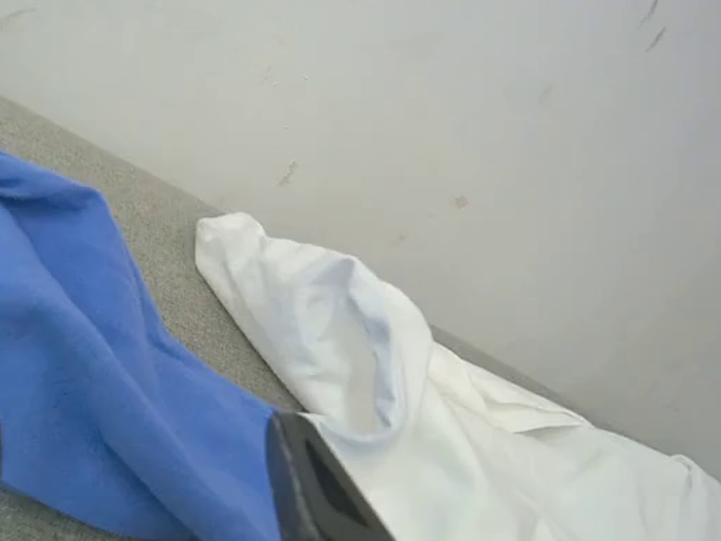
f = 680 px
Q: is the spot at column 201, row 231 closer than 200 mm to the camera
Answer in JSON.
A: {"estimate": false}
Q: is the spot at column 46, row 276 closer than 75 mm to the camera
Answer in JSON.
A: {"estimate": false}
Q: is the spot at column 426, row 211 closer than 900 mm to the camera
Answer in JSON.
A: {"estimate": true}
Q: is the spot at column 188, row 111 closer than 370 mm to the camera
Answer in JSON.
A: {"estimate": false}
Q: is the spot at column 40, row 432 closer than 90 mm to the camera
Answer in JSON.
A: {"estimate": false}
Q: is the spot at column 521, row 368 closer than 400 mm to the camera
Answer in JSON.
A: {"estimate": false}
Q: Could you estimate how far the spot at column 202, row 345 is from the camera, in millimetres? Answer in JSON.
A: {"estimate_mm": 262}
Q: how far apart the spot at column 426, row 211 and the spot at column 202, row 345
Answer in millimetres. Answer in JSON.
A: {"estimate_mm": 336}
